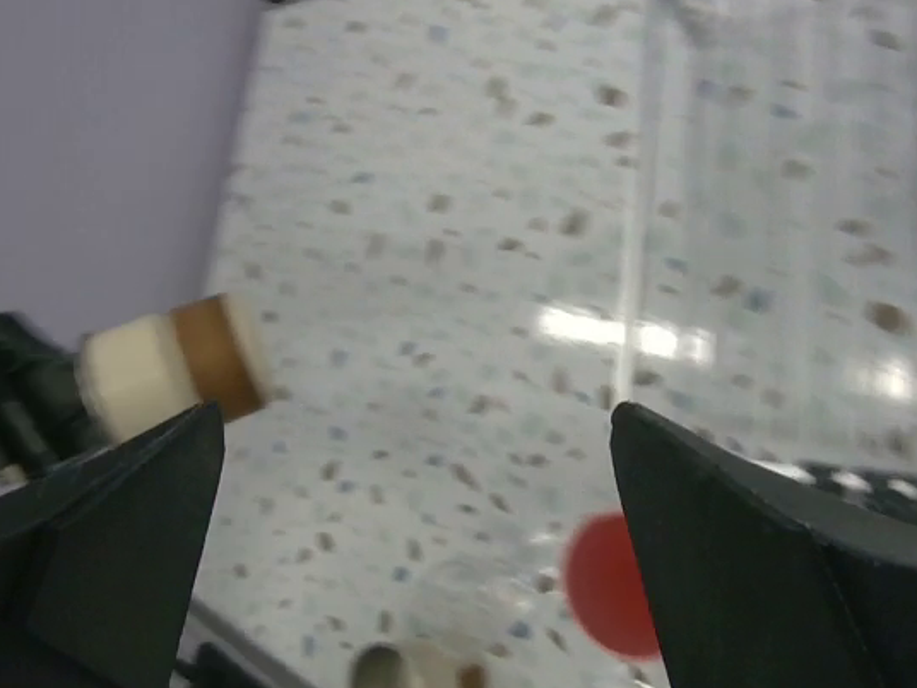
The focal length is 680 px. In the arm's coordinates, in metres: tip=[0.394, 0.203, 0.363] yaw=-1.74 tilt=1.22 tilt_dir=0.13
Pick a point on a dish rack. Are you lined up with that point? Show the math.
Dish rack: at (791, 291)
Where the gripper would land if it went straight down: (776, 471)
Gap right in the picture ≈ 0.022 m
Gap up in the picture ≈ 0.110 m
Picture right, in the arm's axes = (cos(yaw), sin(yaw)) = (cos(-1.74), sin(-1.74)) = (-0.168, -0.986)
Picture up, in the arm's axes = (-sin(yaw), cos(yaw)) = (0.986, -0.168)
Move = gap right × picture right + gap up × picture up = 0.022 × (-0.168, -0.986) + 0.110 × (0.986, -0.168) = (0.105, -0.040) m
Target = tip + move = (0.394, 0.203) + (0.105, -0.040) = (0.499, 0.163) m
Length of the move = √(0.105² + (-0.040)²) = 0.112 m
Lined up (within 0.02 m)? 0.112 ≥ 0.02, so no
